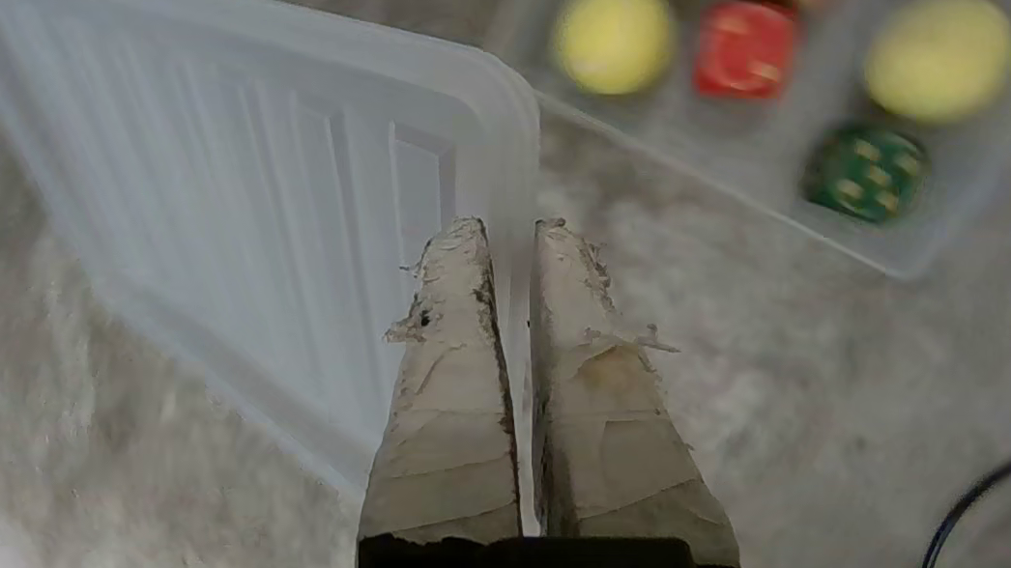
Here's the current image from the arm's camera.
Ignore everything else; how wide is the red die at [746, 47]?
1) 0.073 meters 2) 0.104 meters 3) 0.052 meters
3
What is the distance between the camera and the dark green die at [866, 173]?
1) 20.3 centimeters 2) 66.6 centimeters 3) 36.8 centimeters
3
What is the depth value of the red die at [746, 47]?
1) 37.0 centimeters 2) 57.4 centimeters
1
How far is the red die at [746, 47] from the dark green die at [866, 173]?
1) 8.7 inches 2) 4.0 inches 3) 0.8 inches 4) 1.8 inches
2
